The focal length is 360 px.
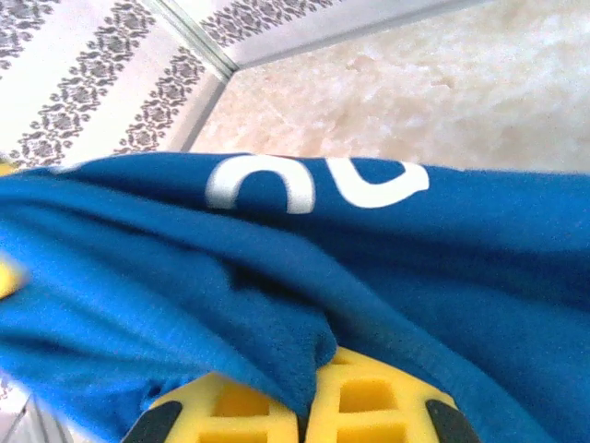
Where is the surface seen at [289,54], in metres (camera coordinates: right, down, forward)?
(-0.012, -0.318, 0.675)

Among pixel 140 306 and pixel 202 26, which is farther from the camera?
pixel 202 26

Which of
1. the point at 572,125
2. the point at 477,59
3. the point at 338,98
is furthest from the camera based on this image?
the point at 338,98

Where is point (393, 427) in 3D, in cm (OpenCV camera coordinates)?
(1.6, 3.2, 5.8)

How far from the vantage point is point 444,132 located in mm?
359

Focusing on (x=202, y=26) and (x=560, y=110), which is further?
(x=202, y=26)

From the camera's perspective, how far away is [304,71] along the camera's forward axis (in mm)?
593

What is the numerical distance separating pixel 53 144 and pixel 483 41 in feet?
2.26

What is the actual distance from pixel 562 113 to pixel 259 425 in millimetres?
348

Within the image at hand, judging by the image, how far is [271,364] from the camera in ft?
0.23

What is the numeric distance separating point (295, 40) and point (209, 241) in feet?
2.22

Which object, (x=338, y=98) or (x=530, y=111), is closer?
(x=530, y=111)

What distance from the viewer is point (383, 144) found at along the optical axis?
1.330 feet

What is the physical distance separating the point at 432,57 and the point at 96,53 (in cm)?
60.1

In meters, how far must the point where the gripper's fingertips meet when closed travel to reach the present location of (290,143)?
0.45

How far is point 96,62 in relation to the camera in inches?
26.44

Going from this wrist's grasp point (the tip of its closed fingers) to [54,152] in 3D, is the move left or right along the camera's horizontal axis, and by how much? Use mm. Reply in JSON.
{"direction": "left", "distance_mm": 436}

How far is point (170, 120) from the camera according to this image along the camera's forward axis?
781 millimetres

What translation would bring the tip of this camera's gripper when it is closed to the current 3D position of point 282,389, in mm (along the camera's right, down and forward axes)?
(-3, -5, -27)

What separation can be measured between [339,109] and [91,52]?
19.63 inches

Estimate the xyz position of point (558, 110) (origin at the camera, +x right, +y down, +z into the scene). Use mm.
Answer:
(218, -95, 297)

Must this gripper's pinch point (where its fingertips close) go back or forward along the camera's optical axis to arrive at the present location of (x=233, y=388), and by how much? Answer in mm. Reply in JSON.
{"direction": "back", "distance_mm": 23}

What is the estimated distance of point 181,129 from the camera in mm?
800

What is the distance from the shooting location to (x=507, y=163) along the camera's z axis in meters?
0.30

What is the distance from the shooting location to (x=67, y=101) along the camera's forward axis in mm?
650

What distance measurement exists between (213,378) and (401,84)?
43.5 cm

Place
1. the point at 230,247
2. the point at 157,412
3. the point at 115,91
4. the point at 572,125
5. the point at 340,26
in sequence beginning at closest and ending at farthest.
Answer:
the point at 157,412 → the point at 230,247 → the point at 572,125 → the point at 340,26 → the point at 115,91
